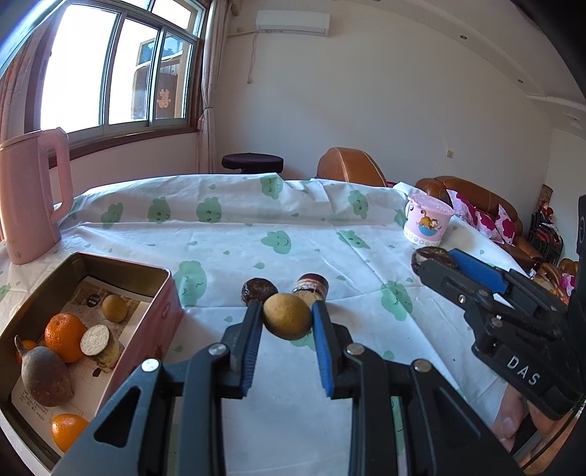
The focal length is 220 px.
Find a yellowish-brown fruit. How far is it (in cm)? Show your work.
Location: (285, 313)
Edges: (287, 293), (287, 339)
Span in pixels = 339 − 293 = 46 px
Real span ≈ 2.4 cm
Depth = focal length × real span / span in pixels = 220 × 2.4 / 46 = 11.5 cm
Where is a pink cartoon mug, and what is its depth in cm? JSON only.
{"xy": [428, 215], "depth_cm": 35.0}
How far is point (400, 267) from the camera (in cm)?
30.4
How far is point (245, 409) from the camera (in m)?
0.125
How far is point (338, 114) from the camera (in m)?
2.059
